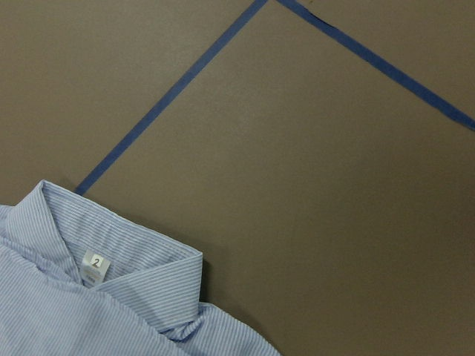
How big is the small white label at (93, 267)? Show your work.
True size ≈ 2.6 cm
Edges: (86, 284), (99, 254)
Size in pixels = √((99 - 86)² + (284 - 254)²) = 33 px
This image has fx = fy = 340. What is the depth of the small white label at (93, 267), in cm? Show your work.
Distance = focal length · true size / size in pixels = 340 · 2.6 / 33 = 26.8 cm
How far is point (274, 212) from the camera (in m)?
0.270
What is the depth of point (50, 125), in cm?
32.2
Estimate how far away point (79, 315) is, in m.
0.264
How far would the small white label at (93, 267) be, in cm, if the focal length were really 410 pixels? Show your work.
Distance = focal length · true size / size in pixels = 410 · 2.6 / 33 = 32.3 cm
